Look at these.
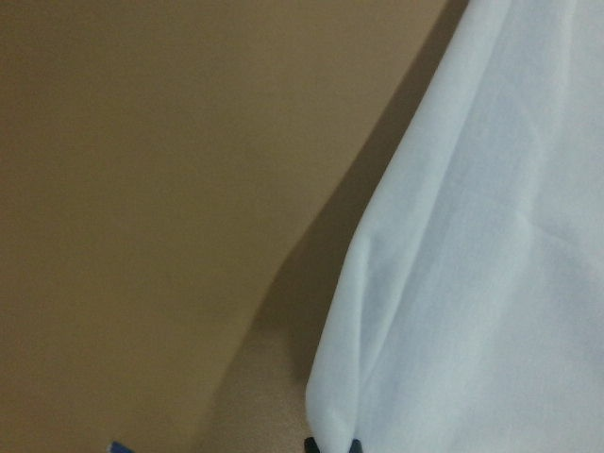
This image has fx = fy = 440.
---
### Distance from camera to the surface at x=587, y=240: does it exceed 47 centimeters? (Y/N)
N

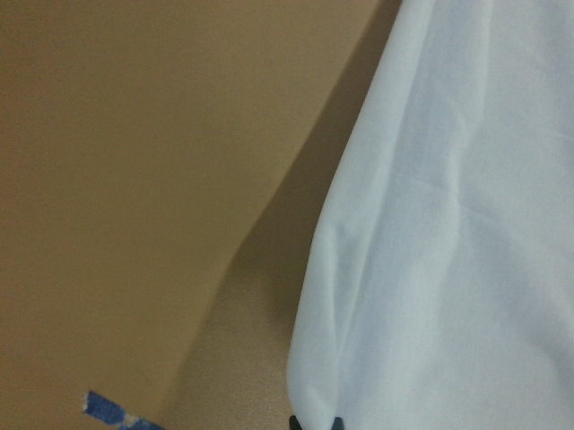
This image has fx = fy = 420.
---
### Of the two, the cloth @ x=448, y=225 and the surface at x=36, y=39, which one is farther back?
the cloth @ x=448, y=225

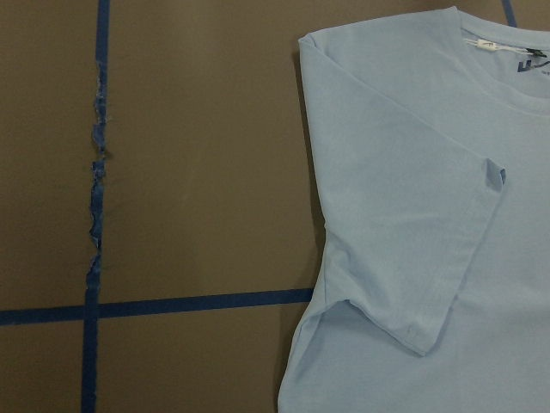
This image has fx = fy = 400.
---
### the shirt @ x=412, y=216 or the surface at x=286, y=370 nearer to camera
the surface at x=286, y=370

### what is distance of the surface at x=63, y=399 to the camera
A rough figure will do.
~26 centimeters

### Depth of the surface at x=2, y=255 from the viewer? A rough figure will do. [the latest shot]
~28 centimeters

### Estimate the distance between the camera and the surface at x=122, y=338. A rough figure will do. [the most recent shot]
~28 centimeters

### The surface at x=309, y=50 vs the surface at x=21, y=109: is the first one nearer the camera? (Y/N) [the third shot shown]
N

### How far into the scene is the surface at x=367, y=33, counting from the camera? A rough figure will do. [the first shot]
~18 centimeters

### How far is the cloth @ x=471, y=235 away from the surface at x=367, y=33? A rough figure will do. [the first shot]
~9 centimeters

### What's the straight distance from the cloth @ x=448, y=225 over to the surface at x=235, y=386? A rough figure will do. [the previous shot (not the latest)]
~13 centimeters

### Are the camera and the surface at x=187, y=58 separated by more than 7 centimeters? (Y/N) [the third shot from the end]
Y

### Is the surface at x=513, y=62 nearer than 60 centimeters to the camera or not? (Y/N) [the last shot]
Y

